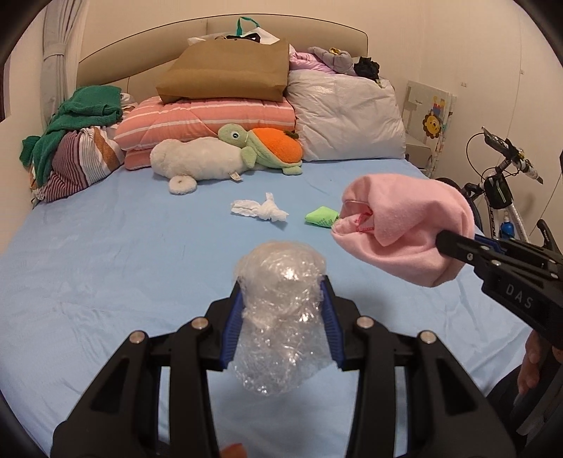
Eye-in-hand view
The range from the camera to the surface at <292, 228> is 16.7 inches.
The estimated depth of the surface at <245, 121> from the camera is 22.6 inches.
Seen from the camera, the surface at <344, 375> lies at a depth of 8.8 inches.
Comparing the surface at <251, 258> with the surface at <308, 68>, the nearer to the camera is the surface at <251, 258>.
